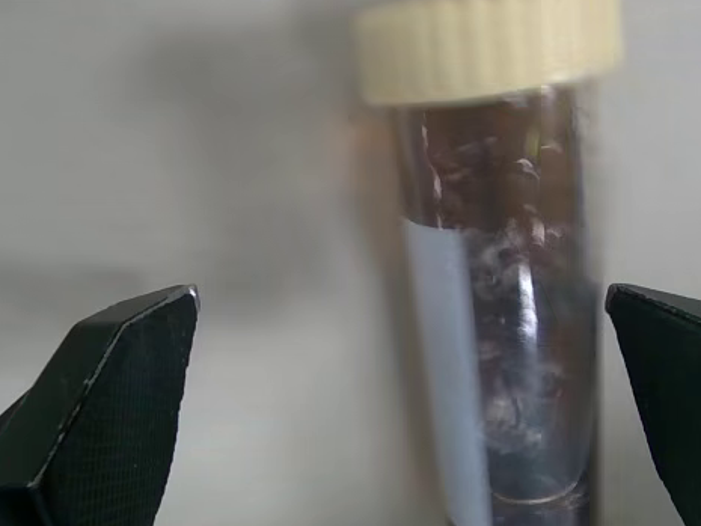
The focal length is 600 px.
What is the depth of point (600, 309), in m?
0.119
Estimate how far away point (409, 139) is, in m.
0.090
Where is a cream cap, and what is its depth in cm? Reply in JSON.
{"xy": [466, 44], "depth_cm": 8.0}
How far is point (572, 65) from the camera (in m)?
0.082
